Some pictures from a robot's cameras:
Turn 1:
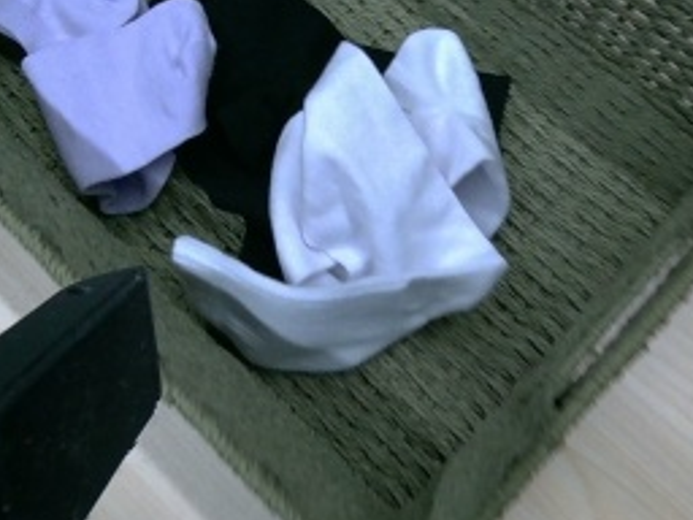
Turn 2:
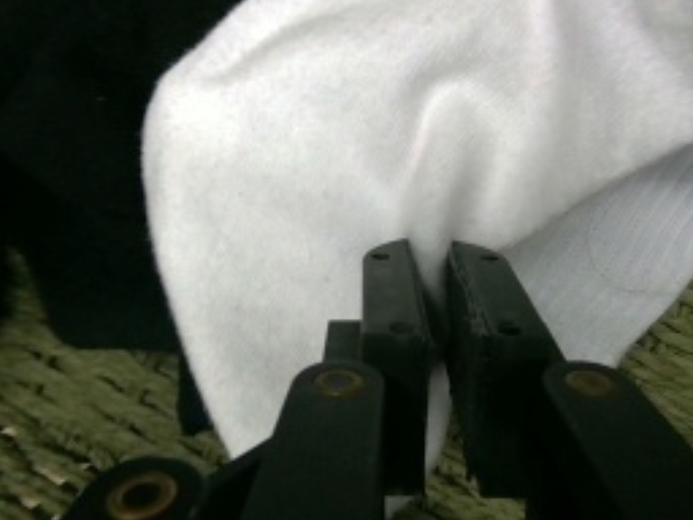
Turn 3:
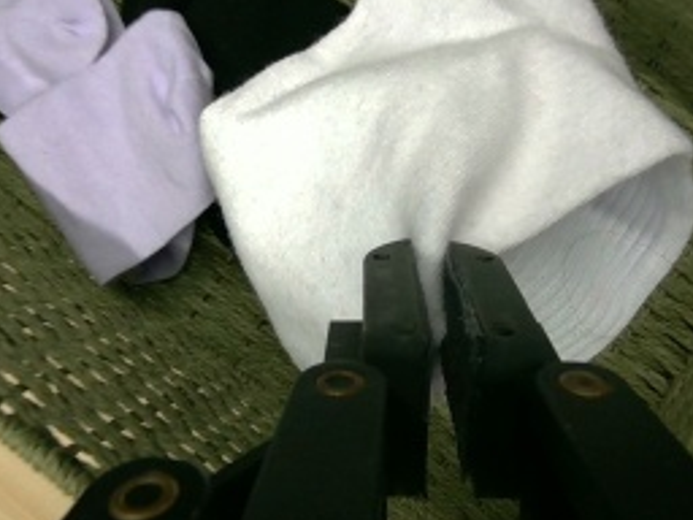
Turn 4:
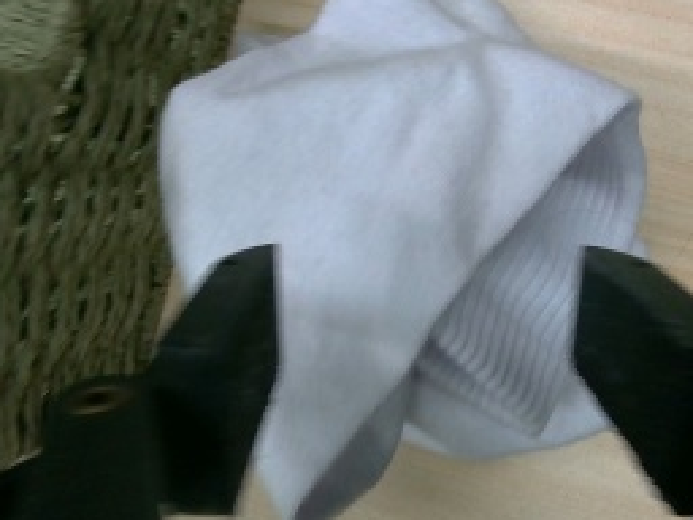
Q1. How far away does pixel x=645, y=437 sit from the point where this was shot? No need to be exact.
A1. 0.08 m

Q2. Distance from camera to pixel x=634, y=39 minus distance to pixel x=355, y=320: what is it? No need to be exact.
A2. 0.03 m

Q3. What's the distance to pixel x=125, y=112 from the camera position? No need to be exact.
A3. 0.15 m

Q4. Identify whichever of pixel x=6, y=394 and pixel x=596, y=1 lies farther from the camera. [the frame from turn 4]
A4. Pixel x=596, y=1

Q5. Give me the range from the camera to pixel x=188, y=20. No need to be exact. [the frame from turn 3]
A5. 0.24 m

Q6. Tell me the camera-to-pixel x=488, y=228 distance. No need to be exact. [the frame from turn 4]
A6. 0.13 m

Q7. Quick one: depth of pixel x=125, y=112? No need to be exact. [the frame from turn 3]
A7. 0.24 m

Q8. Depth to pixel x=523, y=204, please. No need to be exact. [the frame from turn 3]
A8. 0.12 m

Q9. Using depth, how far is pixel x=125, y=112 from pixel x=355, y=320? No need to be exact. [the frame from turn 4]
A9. 0.08 m

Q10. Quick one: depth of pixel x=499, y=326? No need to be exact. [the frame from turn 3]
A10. 0.08 m

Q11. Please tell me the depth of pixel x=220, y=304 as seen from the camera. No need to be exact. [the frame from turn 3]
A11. 0.27 m

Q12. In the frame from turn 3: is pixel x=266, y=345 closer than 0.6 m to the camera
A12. Yes

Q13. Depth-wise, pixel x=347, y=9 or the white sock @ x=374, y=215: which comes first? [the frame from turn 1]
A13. The white sock @ x=374, y=215

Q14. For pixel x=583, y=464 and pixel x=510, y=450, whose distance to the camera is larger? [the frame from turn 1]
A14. Pixel x=583, y=464

